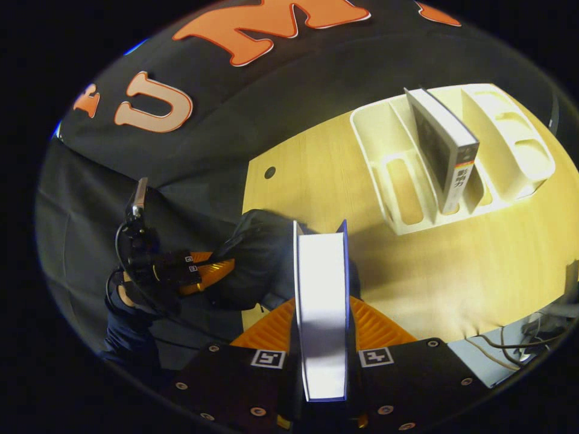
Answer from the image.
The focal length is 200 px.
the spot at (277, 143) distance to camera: 28.3 inches
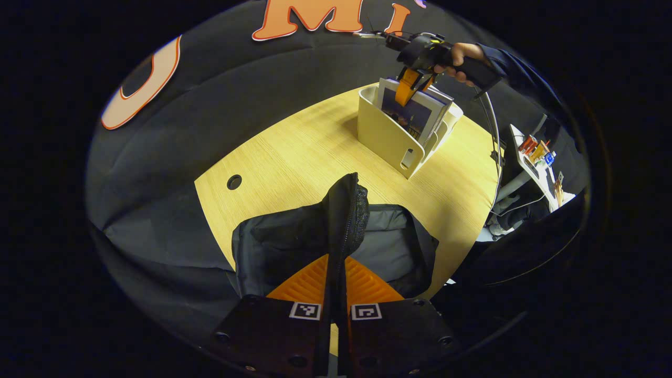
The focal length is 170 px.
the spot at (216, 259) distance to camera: 23.8 inches
